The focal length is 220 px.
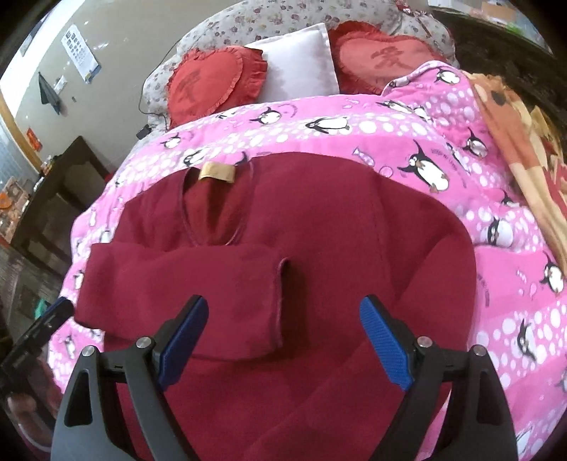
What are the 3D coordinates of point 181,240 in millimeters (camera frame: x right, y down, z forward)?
(-108, 3, 213)

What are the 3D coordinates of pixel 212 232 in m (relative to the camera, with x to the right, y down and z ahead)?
(-0.065, -0.005, 0.192)

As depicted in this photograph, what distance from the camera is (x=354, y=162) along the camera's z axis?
0.180 meters

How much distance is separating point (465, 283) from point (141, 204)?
34.3 centimetres

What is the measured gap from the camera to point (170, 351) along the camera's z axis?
65 mm

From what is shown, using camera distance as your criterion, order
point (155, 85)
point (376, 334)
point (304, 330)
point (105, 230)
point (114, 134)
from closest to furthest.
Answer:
point (376, 334) → point (304, 330) → point (105, 230) → point (155, 85) → point (114, 134)

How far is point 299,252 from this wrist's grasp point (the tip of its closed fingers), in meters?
0.040

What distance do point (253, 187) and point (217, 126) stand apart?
0.742 ft

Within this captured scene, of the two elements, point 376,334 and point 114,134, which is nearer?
point 376,334

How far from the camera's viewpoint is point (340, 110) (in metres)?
0.248

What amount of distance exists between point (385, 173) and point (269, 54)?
57.8cm

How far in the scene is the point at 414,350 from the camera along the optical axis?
0.064 meters

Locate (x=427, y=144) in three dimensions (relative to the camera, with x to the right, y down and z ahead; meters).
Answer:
(0.152, -0.100, 0.179)

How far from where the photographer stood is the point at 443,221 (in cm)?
14.2

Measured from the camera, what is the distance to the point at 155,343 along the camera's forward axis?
66 millimetres

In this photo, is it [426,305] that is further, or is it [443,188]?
[443,188]

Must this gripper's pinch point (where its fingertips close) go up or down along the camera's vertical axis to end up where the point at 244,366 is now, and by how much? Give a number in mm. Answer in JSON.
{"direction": "down", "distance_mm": 62}

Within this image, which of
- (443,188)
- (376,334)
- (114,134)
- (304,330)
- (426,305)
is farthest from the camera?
(114,134)

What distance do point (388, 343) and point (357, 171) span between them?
0.142 metres

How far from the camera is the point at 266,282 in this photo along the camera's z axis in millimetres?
148

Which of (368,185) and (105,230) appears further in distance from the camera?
(105,230)

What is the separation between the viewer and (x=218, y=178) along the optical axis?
20.0cm

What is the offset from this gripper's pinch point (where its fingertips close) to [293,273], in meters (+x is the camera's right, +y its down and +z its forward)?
(0.006, -0.011, 0.025)

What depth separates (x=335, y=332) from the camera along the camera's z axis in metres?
0.134

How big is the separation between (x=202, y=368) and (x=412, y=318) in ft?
0.540

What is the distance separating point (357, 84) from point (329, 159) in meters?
0.560

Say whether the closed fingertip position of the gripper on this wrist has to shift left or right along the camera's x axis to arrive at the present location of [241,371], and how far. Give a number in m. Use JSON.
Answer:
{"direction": "left", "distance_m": 0.034}
